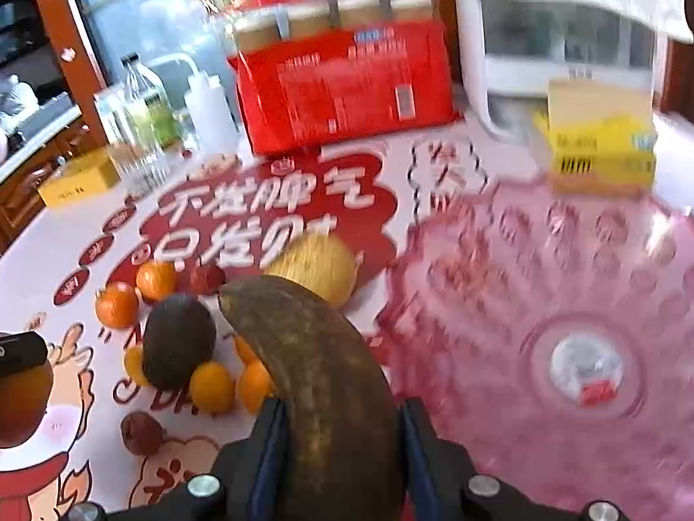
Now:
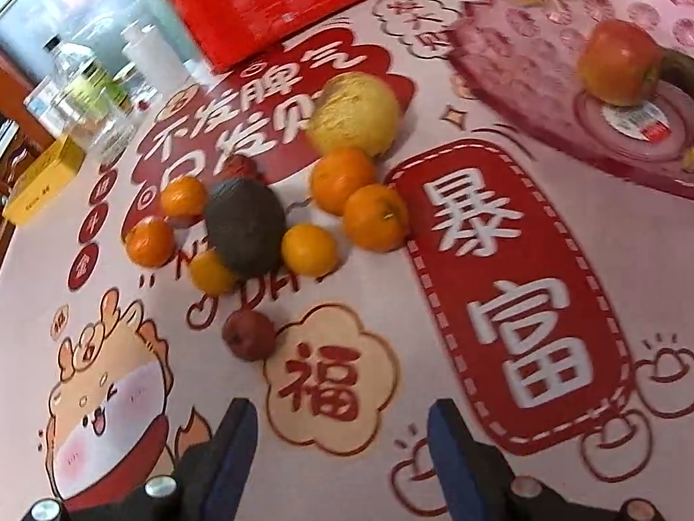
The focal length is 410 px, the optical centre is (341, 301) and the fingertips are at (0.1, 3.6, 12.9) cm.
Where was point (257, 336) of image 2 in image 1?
[144, 439]
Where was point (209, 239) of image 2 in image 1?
[145, 339]
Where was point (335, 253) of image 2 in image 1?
[231, 399]
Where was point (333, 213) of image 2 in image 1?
[244, 363]
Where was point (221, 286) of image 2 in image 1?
[142, 381]
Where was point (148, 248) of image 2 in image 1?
[111, 312]
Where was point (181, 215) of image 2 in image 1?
[145, 296]
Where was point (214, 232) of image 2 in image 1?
[148, 337]
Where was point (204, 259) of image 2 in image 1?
[137, 353]
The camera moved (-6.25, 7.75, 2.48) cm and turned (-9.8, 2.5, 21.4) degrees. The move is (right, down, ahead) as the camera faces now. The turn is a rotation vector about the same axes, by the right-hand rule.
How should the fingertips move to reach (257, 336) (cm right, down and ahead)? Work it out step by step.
In image 1: (144, 439)
Lens distortion: too large to triangulate
Depth by eye ≈ 23.2 cm
Right of the camera = (x - centre x) × depth / focal length = (257 - 341) × 23.2 / 410 = -4.8 cm
Down from the camera = (y - centre y) × depth / focal length = (336 - 301) × 23.2 / 410 = 2.0 cm
Offset = (right, down, depth) - fingertips = (-4.8, 2.0, 23.2) - (0.1, 3.6, 12.9) = (-4.9, -1.6, 10.3) cm
Between the fingers? no
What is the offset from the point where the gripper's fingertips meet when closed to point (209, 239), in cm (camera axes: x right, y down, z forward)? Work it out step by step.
In image 1: (145, 339)
Lens distortion: too large to triangulate
Depth by eye ≈ 25.8 cm
Right of the camera ≈ -8.7 cm
Down from the camera ≈ -4.1 cm
Offset = (right, down, depth) - fingertips = (-8.7, -4.1, 25.8) - (0.1, 3.6, 12.9) = (-8.8, -7.7, 12.9) cm
Between the fingers? no
